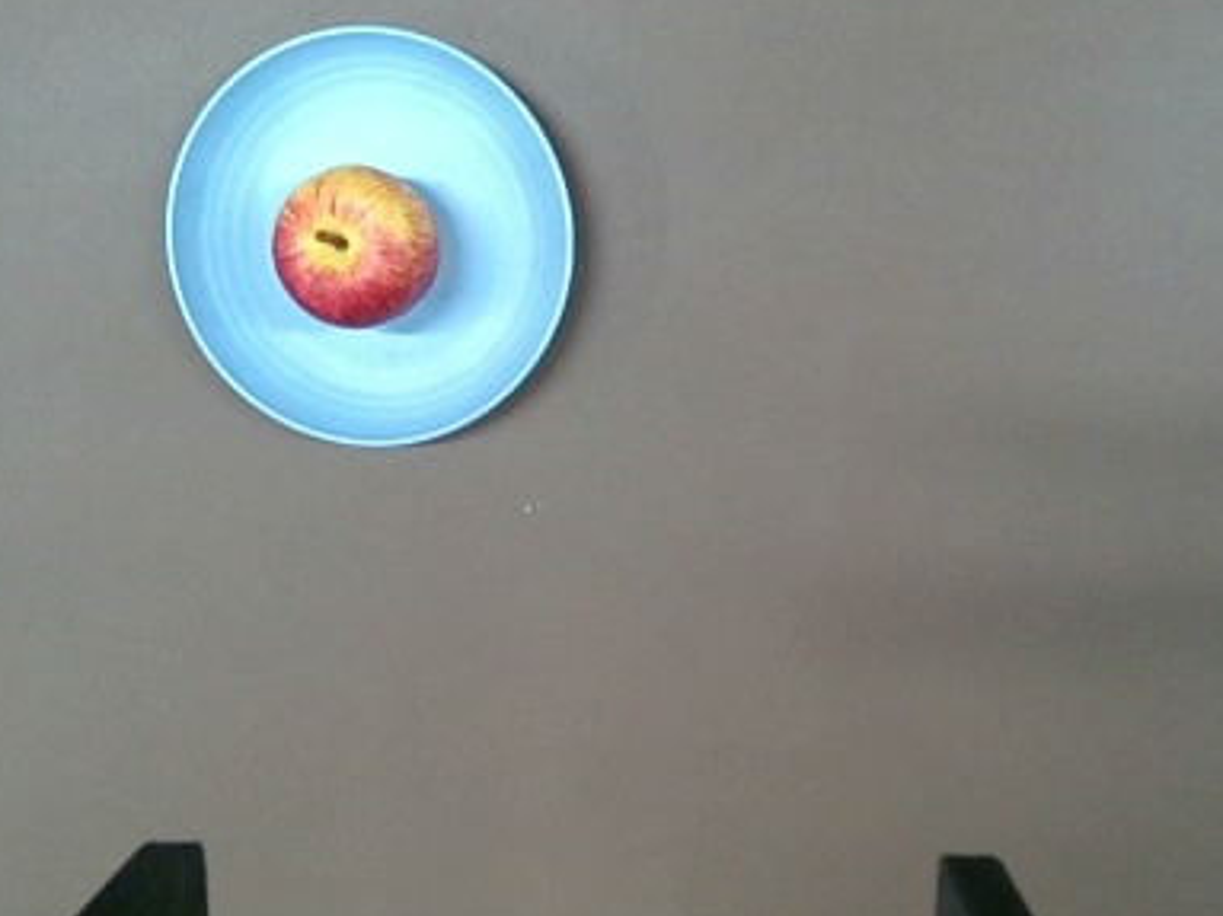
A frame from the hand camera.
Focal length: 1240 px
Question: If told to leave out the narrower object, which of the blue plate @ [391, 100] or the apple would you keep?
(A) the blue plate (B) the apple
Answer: A

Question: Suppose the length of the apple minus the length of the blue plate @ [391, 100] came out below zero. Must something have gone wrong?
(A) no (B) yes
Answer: A

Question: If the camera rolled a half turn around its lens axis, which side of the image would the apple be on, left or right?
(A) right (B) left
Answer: A

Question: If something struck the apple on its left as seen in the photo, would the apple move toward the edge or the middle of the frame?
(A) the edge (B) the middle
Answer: B

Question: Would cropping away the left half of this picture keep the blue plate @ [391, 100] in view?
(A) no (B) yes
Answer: A

